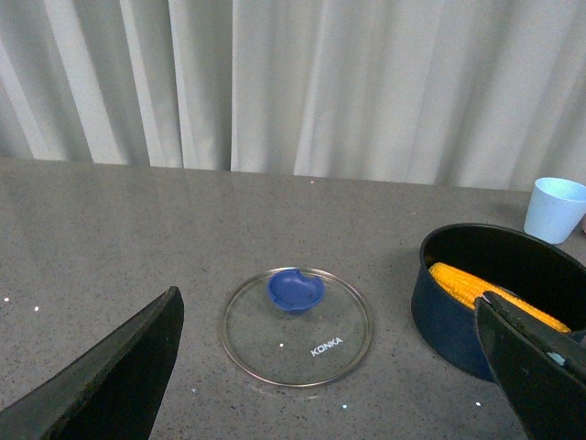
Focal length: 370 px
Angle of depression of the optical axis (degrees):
31
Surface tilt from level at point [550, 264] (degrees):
82
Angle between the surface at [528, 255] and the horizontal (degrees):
83
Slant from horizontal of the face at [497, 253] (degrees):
87
